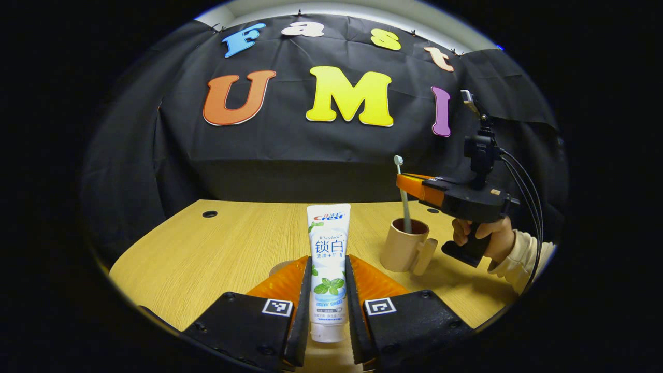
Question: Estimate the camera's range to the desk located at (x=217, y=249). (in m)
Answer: 0.317 m or so.

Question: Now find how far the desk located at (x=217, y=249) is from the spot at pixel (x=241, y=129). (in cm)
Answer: Estimated: 45.8 cm.

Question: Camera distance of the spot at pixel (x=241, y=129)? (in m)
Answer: It's 0.504 m away.

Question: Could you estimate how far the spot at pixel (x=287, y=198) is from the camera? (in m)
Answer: Looks like 0.615 m.

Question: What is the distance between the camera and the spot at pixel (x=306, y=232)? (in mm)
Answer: Around 442 mm.

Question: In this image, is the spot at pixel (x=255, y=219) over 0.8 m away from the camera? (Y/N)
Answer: N

